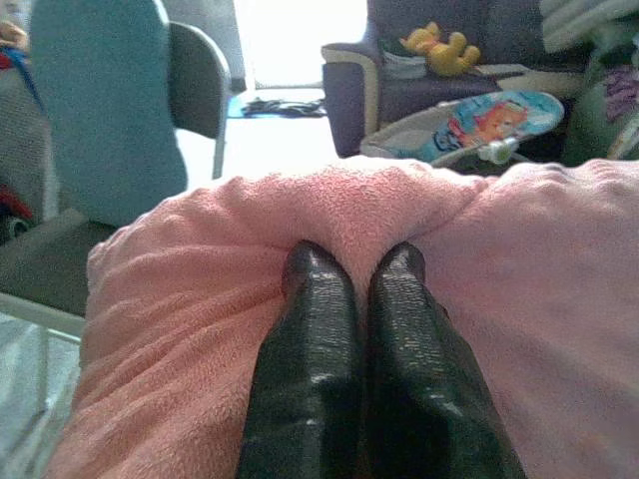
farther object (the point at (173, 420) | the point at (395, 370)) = The point at (173, 420).
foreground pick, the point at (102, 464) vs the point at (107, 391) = The point at (102, 464).
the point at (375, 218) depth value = 3.5 in.
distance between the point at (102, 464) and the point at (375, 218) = 2.9 in.
